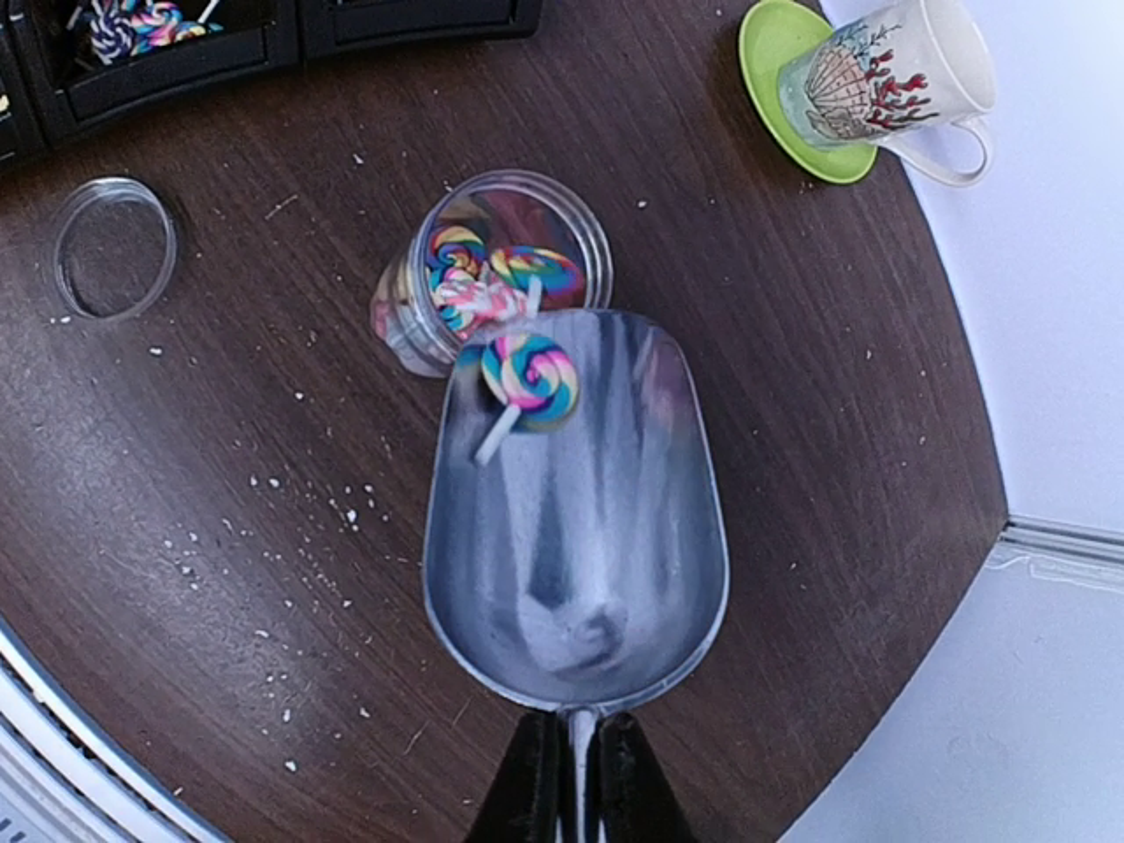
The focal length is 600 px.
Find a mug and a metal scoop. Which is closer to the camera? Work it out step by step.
Mug: at (907, 69), depth: about 26.9 cm
Metal scoop: at (580, 562), depth: about 11.6 cm
Depths: 11.6 < 26.9
Closer: metal scoop
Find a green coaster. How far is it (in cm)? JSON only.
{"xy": [782, 30], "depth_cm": 36.2}
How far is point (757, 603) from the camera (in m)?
0.383
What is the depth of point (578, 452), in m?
0.130
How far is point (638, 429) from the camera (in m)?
0.133
